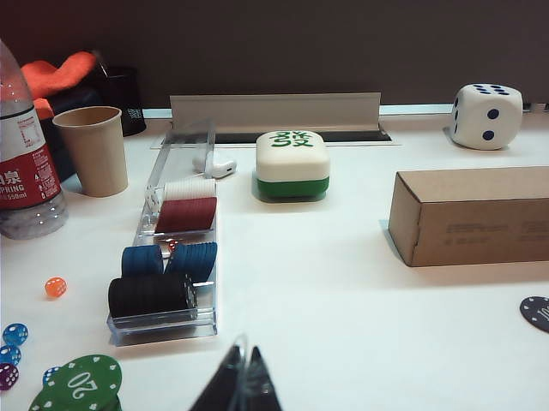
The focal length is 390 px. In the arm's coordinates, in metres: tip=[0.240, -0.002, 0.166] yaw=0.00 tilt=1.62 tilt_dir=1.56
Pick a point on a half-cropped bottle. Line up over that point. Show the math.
Half-cropped bottle: pixel (23, 163)
Going straight down, the gripper lands: below the image
Offset right in the image ~ -0.236 m
Offset up in the image ~ 0.277 m
Image right, in the arm's axes = (cos(yaw), sin(yaw)) = (cos(0.00), sin(0.00)) = (1.000, 0.000)
Image up, in the arm's axes = (-sin(yaw), cos(yaw)) = (0.000, 1.000)
Move = offset right * image right + offset up * image up = -0.236 * (1.000, 0.000) + 0.277 * (0.000, 1.000) = (-0.236, 0.277) m
Goal = tip + move = (0.240, -0.002) + (-0.236, 0.277) = (0.004, 0.275) m
Length of the move = sqrt((-0.236)**2 + 0.277**2) = 0.364 m
Lined up before the move (within 0.02 m)? 0.364 >= 0.02, so no
